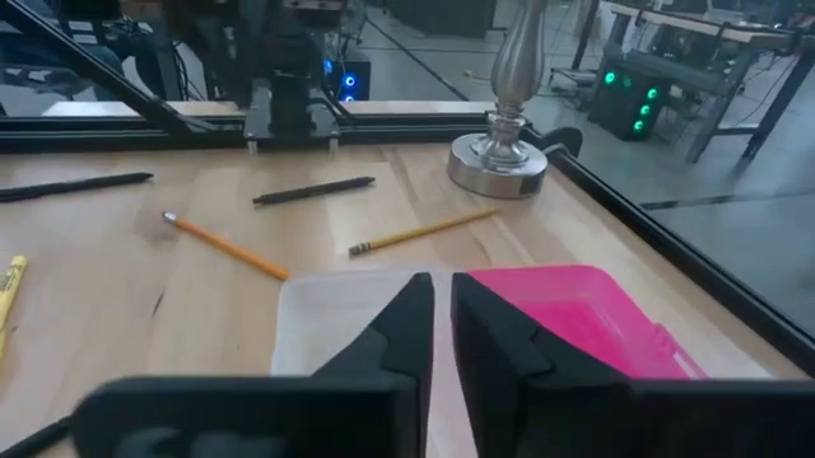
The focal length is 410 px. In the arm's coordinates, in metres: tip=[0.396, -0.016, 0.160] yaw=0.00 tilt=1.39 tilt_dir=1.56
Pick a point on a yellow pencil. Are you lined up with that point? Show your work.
Yellow pencil: at (361, 248)
Going straight down, the gripper lands: below the image
Gap right in the image ≈ -0.045 m
Gap up in the image ≈ 0.245 m
Image right, in the arm's axes = (cos(yaw), sin(yaw)) = (cos(0.00), sin(0.00)) = (1.000, 0.000)
Image up, in the arm's axes = (-sin(yaw), cos(yaw)) = (0.000, 1.000)
Move = gap right × image right + gap up × image up = -0.045 × (1.000, 0.000) + 0.245 × (0.000, 1.000) = (-0.045, 0.245) m
Target = tip + move = (0.396, -0.016) + (-0.045, 0.245) = (0.351, 0.229) m
Length of the move = √((-0.045)² + 0.245²) = 0.249 m
Lined up (within 0.02 m)? 0.249 ≥ 0.02, so no
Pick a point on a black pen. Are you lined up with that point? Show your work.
Black pen: at (287, 196)
Going straight down, the gripper lands: below the image
Gap right in the image ≈ -0.135 m
Gap up in the image ≈ 0.326 m
Image right, in the arm's axes = (cos(yaw), sin(yaw)) = (cos(0.00), sin(0.00)) = (1.000, 0.000)
Image up, in the arm's axes = (-sin(yaw), cos(yaw)) = (0.000, 1.000)
Move = gap right × image right + gap up × image up = -0.135 × (1.000, 0.000) + 0.326 × (0.000, 1.000) = (-0.135, 0.326) m
Target = tip + move = (0.396, -0.016) + (-0.135, 0.326) = (0.261, 0.310) m
Length of the move = √((-0.135)² + 0.326²) = 0.353 m
Lined up (within 0.02 m)? 0.353 ≥ 0.02, so no
